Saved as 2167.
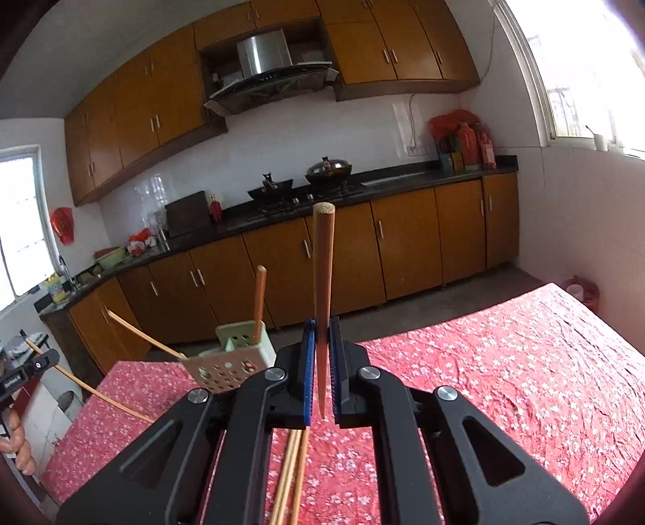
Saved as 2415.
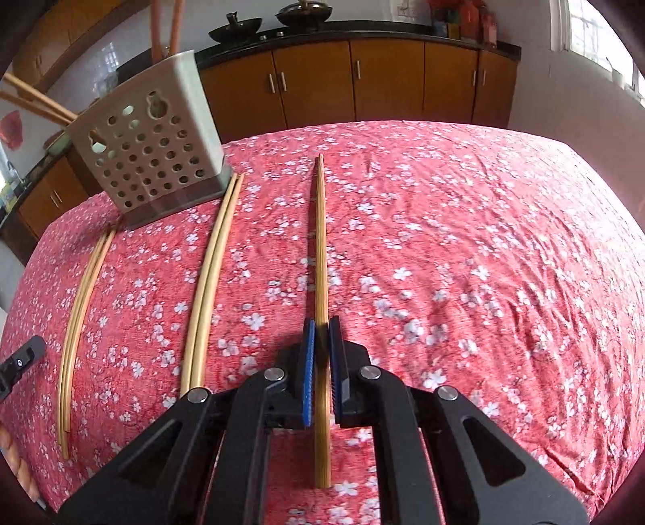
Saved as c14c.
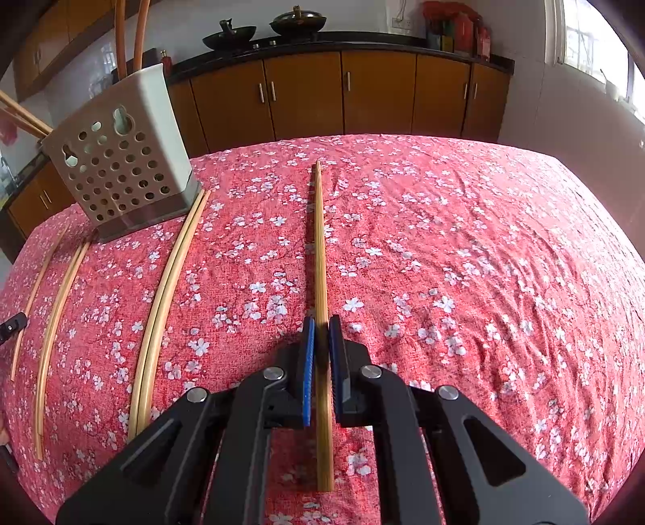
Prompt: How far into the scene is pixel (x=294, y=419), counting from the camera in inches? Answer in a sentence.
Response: The depth is 2.6 inches.

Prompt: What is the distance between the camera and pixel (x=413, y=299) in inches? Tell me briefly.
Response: Looks like 5.5 inches.

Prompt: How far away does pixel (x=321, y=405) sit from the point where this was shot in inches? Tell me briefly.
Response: Maybe 4.1 inches.

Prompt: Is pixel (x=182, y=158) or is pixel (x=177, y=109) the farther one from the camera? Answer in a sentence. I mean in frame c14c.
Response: My answer is pixel (x=177, y=109).

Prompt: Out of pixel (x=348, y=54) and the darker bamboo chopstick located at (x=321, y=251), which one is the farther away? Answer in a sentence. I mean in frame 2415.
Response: Pixel (x=348, y=54) sits farther back.

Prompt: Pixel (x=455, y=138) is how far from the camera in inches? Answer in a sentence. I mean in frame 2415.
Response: I'd estimate 10.4 inches.

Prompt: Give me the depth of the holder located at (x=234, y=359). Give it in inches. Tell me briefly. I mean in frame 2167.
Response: Depth: 11.8 inches.

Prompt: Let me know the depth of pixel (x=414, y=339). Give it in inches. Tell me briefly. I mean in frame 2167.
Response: Close to 17.1 inches.

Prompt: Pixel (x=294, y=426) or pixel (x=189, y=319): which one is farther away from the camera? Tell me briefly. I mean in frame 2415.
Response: Farther: pixel (x=189, y=319)

